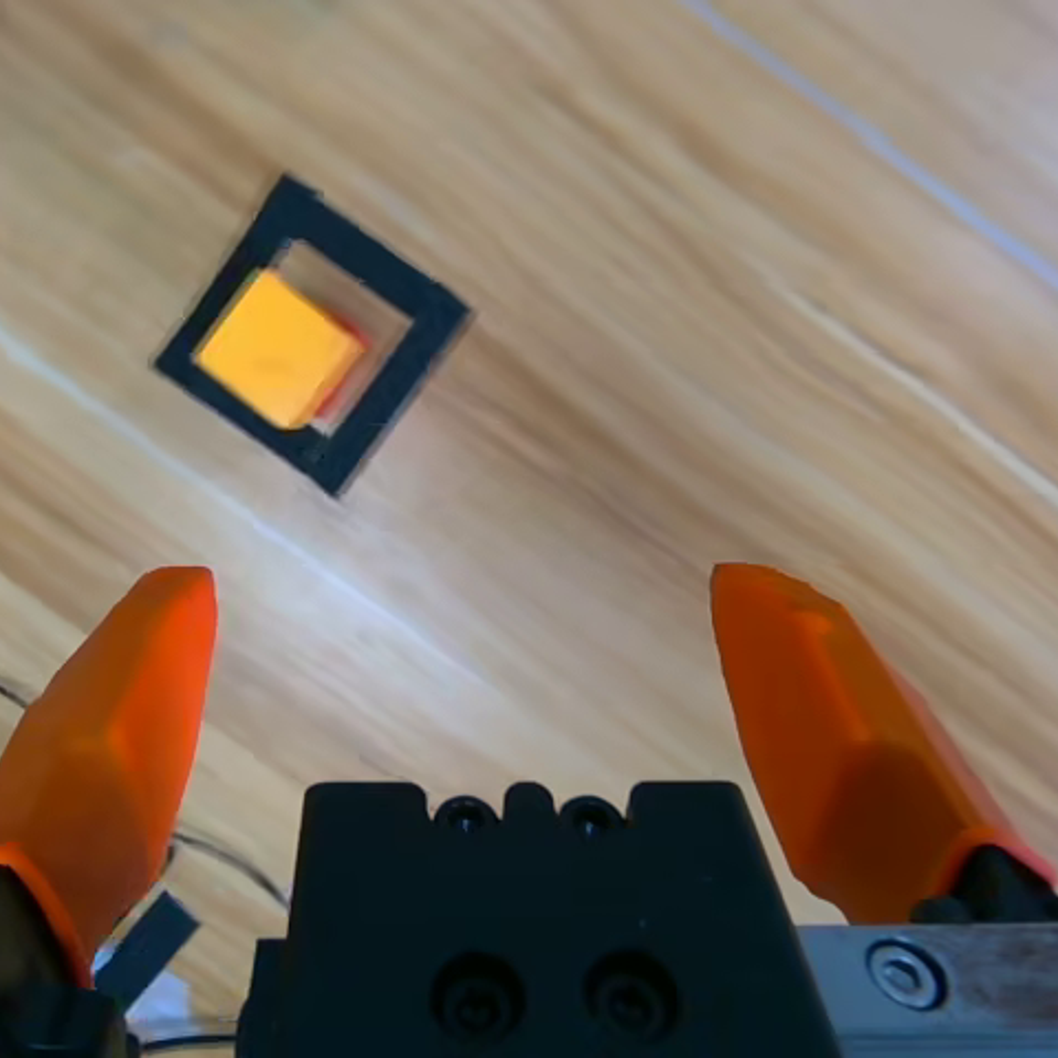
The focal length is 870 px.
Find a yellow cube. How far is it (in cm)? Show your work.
Location: (281, 351)
Edge pixels: (242, 400), (316, 304)
Size in pixels = √((316 − 242)² + (400 − 304)²) = 121 px
Actual size ≈ 4.2 cm
Depth = focal length × actual size / size in pixels = 870 × 4.2 / 121 = 30.2 cm
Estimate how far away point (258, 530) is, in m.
0.389
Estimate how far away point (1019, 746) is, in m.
0.387
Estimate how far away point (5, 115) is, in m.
0.372
